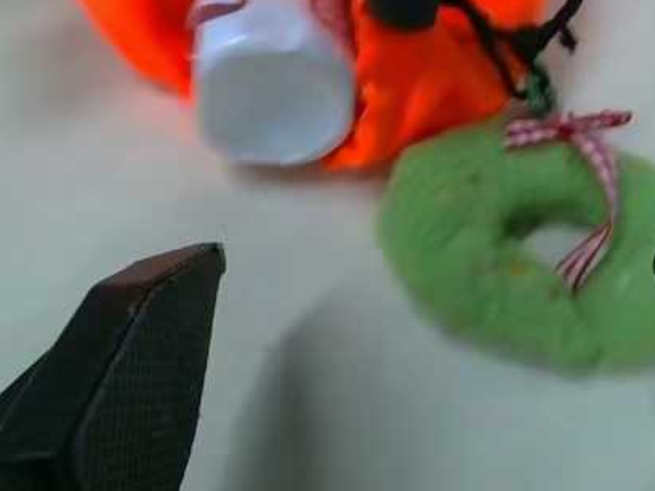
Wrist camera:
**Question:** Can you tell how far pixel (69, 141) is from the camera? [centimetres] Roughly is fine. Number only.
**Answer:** 14

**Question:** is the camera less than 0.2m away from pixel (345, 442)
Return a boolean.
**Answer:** true

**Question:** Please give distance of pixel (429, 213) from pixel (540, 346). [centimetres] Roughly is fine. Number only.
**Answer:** 3

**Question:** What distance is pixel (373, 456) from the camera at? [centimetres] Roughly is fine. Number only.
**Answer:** 11

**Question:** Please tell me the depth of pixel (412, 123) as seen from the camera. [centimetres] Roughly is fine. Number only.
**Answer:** 13

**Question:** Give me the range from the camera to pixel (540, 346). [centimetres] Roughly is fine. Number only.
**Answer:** 12

